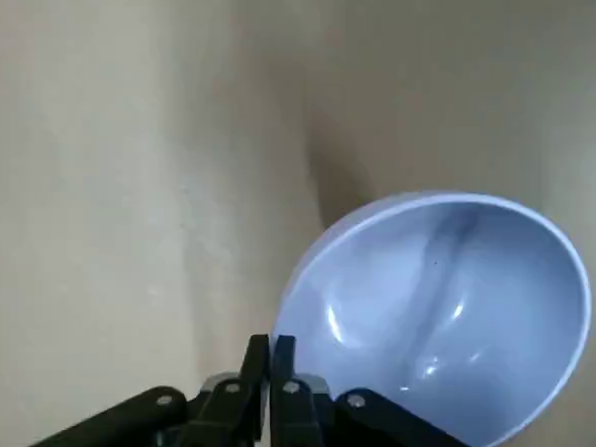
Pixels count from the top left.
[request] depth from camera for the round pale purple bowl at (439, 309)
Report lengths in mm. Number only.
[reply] 170
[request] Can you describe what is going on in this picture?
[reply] A black gripper reaches in from the bottom edge and appears to be holding the rim of a shiny, pale purple bowl. The bowl looks empty and is tilted so that its inside faces the camera. Behind it is a plain beige surface with soft shadows.
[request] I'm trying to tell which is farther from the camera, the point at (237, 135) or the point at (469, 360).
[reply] point at (237, 135)
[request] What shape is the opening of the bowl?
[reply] It is round, though it looks oval from this angle.
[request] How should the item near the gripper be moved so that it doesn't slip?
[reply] Keep a firm hold on its rim and move it slowly and smoothly.
